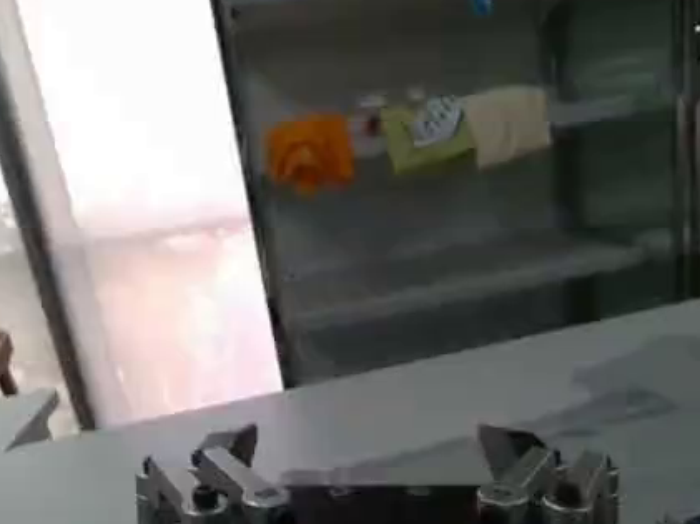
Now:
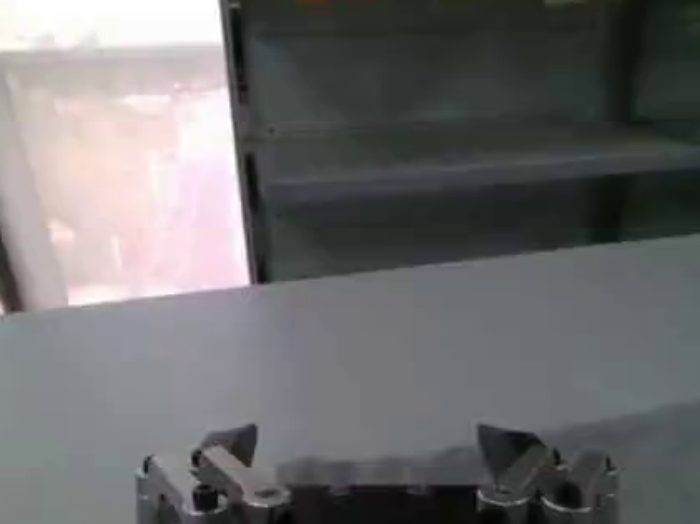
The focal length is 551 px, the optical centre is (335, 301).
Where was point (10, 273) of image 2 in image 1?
[88, 409]
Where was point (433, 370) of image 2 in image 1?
[370, 427]
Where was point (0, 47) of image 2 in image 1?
[84, 235]
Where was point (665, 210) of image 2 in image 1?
[621, 302]
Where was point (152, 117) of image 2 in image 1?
[198, 273]
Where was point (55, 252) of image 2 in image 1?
[124, 388]
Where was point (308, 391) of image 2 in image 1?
[301, 443]
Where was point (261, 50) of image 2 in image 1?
[279, 219]
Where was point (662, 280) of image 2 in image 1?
[523, 363]
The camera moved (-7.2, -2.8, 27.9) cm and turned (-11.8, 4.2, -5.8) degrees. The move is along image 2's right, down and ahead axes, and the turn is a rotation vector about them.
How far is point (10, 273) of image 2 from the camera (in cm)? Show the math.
Match in image 1: (88, 409)
Lens distortion: small
Without the rotation = (88, 409) rotated by (11.8, -4.2, 5.8) degrees = (38, 268)
Parallax in x = 38 - 10 = 28 px
Pixels from centre = 38 - 335 = -297 px
Depth = (focal length * move right - pixels from centre * move ahead) / parallax = (551 * (-7.2) - (-297) * 27.9) / 28 = (-3967.2 - (-8286.3)) / 28 = 4319.1 / 28 = 154.3 cm
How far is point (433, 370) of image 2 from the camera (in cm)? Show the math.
Match in image 1: (370, 427)
Lens distortion: small
Without the rotation = (370, 427) rotated by (11.8, -4.2, 5.8) degrees = (322, 312)
Parallax in x = 322 - 433 = -111 px
Pixels from centre = 322 - 335 = -13 px
Depth = (focal length * move right - pixels from centre * move ahead) / parallax = (551 * (-7.2) - (-13) * 27.9) / (-111) = (-3967.2 - (-362.7)) / (-111) = -3604.5 / (-111) = 32.5 cm
